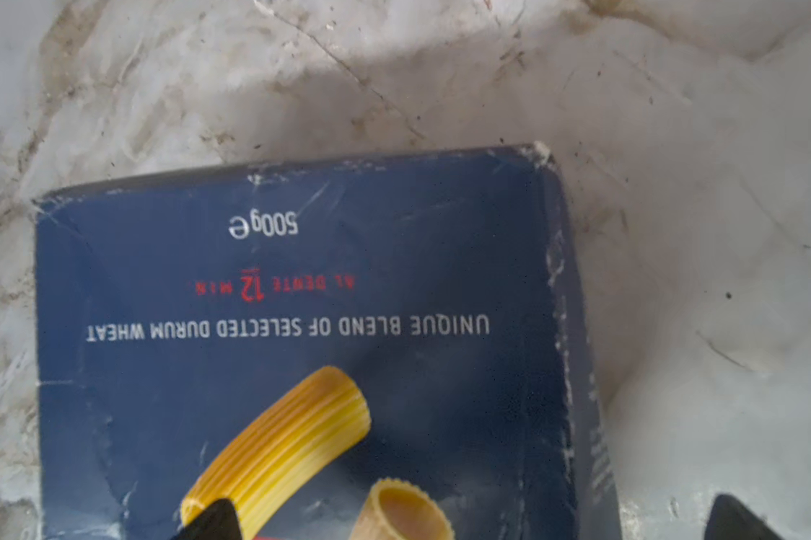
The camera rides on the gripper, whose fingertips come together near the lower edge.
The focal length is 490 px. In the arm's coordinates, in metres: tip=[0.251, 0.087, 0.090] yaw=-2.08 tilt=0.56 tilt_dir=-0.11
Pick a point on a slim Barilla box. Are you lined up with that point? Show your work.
Slim Barilla box: pixel (314, 347)
Going straight down, the gripper lands at: (486, 505)
Gap right in the image ~ -0.041 m
Gap up in the image ~ 0.030 m
Image right, in the arm's axes = (cos(yaw), sin(yaw)) = (cos(-2.08), sin(-2.08)) = (-0.487, -0.873)
Image up, in the arm's axes = (-sin(yaw), cos(yaw)) = (0.873, -0.487)
Move = gap right * image right + gap up * image up = -0.041 * (-0.487, -0.873) + 0.030 * (0.873, -0.487) = (0.046, 0.021) m
Goal = tip + move = (0.251, 0.087) + (0.046, 0.021) = (0.297, 0.108) m
Length of the move = sqrt(0.046**2 + 0.021**2) = 0.051 m
Lined up (within 0.02 m)? 0.051 >= 0.02, so no
